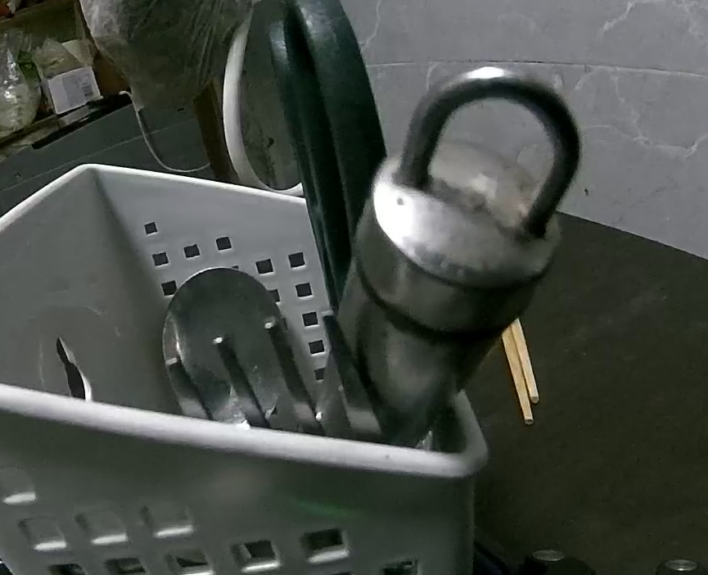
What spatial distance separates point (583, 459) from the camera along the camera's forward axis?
26.4 cm

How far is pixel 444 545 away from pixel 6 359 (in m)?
0.09

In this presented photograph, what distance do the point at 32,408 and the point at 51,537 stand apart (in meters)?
0.03

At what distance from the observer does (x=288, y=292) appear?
0.558 feet

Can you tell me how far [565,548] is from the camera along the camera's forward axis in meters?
0.22

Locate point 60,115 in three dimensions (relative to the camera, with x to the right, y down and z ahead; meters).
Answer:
(-0.920, -0.587, 1.776)

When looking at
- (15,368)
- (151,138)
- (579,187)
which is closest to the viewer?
(15,368)

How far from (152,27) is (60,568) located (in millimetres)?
640

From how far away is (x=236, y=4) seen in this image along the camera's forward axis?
649 mm

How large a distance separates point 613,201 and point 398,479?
483 mm

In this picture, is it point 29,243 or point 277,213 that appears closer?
point 29,243

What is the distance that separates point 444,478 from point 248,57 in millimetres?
767

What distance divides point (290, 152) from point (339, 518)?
0.82 meters

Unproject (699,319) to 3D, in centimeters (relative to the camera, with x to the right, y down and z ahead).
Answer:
(22.5, 1.2, 35.6)

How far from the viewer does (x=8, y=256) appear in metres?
0.11

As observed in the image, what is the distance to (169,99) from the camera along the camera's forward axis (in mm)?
708

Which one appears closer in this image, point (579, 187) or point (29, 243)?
point (29, 243)

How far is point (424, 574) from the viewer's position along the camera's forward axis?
0.09m

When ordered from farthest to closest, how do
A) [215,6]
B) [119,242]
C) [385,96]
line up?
[385,96] > [215,6] > [119,242]

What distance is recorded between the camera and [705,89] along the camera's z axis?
0.38m

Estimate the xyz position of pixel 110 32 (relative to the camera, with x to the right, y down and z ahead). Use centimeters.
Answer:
(-25.6, -29.1, 60.3)

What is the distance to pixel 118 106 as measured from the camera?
110.5 centimetres

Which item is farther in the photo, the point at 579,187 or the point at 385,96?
the point at 385,96
